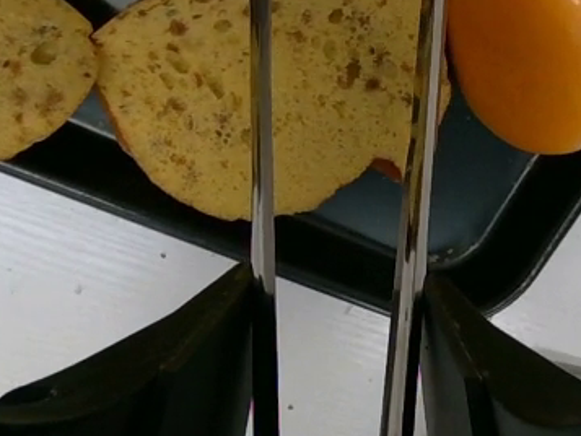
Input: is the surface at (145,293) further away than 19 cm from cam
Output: Yes
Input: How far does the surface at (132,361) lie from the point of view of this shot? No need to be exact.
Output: 9 cm
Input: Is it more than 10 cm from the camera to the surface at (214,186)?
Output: Yes
